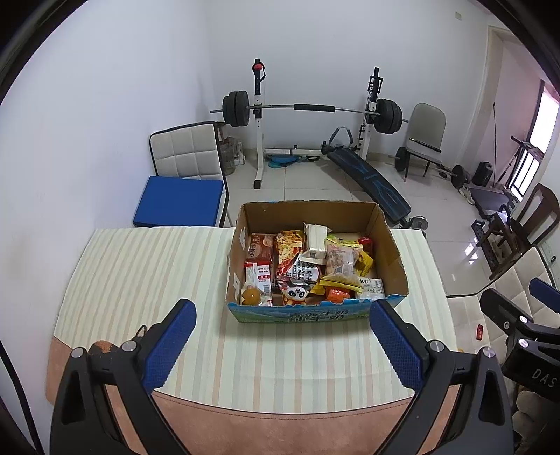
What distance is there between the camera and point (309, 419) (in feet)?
0.95

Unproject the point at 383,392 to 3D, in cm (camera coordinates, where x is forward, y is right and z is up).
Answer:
(30.4, 20.4, -30.4)

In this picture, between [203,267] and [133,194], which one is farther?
[133,194]

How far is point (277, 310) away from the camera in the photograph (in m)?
0.33

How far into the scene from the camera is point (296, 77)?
1.54 metres

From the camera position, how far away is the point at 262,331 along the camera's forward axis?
1.341ft

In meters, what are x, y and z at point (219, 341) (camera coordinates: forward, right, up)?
(0.393, -0.120, -0.214)

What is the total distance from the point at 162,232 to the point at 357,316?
583mm

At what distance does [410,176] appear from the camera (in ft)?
6.40

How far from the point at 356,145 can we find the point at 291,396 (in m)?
2.13

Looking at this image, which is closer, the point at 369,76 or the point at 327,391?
the point at 327,391

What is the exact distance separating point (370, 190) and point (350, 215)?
1228 millimetres

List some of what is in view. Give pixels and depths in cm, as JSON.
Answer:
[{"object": "striped table", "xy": [157, 266], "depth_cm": 52.2}, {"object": "white packet", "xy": [315, 241], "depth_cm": 44.4}, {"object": "barbell rack", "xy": [259, 129], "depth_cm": 180.1}, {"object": "panda packet", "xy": [294, 293], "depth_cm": 38.1}, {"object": "open cardboard box", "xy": [393, 252], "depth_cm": 38.5}, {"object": "blue cushion", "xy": [178, 206], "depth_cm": 98.4}]

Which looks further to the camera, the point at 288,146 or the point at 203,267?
the point at 288,146

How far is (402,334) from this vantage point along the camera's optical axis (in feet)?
0.26

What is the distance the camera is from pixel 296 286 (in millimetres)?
381

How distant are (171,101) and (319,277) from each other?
4.621 ft

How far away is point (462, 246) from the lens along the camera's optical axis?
135.3 cm
